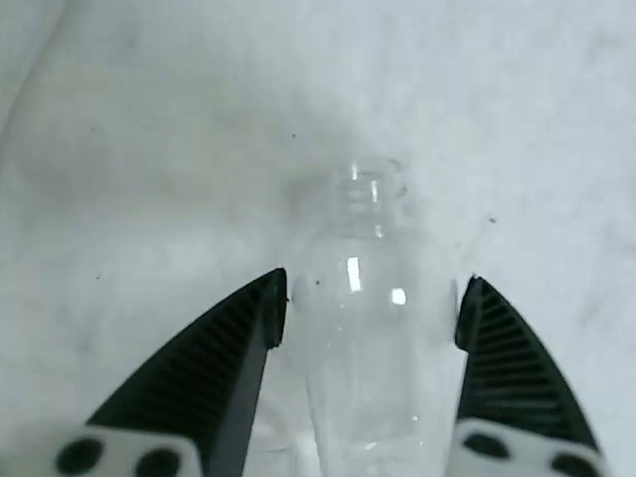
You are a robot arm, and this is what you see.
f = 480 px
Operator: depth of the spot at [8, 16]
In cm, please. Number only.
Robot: 12.7
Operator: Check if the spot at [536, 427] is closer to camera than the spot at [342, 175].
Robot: yes
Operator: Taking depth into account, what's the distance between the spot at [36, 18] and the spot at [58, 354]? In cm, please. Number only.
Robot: 10.5
